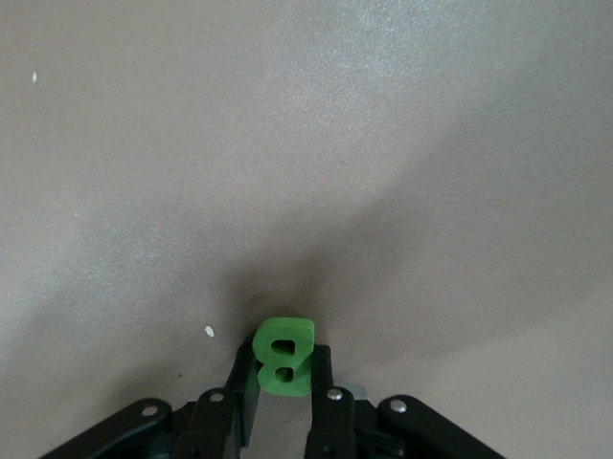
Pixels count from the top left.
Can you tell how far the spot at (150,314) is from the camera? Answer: It's about 6.2 inches away.
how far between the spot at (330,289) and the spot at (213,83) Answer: ~3.7 inches
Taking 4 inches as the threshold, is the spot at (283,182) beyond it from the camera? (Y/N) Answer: Y.
